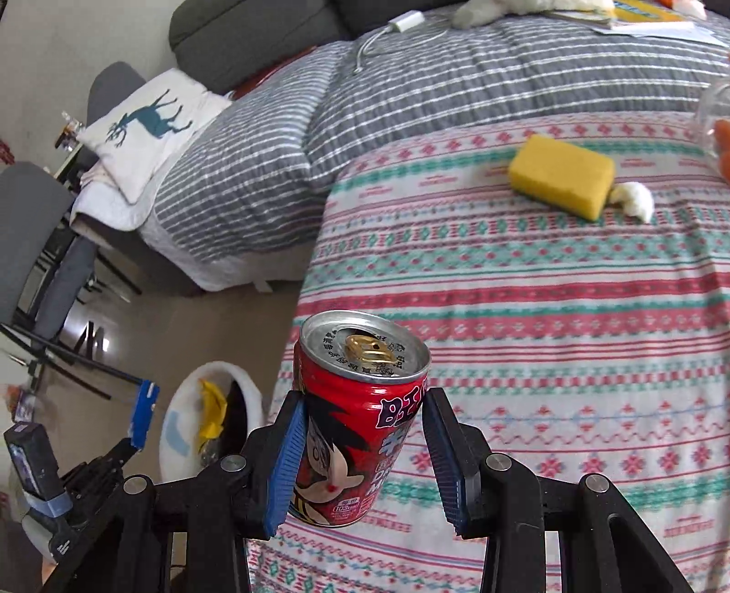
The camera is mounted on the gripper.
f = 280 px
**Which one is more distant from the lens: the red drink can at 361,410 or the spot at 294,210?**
I'd go with the spot at 294,210.

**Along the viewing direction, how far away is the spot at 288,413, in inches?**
I'd say 3.7in.

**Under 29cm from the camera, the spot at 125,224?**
no

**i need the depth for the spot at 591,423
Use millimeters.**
It's about 156mm away.

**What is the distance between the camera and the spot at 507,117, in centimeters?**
That's 30.7cm.

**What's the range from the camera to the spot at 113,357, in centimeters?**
It's about 119.6cm away.

